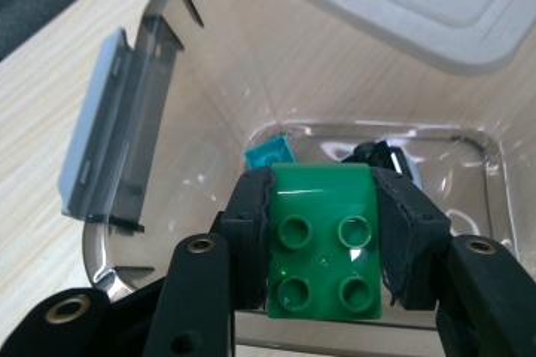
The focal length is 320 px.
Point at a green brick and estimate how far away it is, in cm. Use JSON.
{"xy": [325, 269], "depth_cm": 9.2}
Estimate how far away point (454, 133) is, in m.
0.25
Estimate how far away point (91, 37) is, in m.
0.32
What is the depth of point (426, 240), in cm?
7.5
